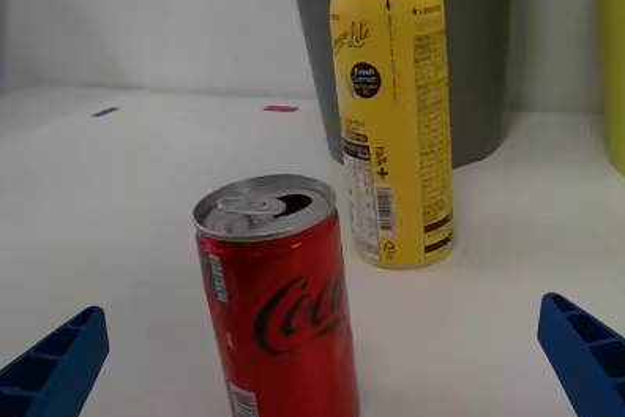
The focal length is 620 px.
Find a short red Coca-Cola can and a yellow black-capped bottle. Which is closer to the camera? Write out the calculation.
Short red Coca-Cola can: at (280, 319), depth: about 21.4 cm
Yellow black-capped bottle: at (392, 90), depth: about 32.9 cm
Compare the depths: 21.4 < 32.9
Answer: short red Coca-Cola can
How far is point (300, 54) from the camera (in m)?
0.743
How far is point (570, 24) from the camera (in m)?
0.574
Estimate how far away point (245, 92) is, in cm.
80.6
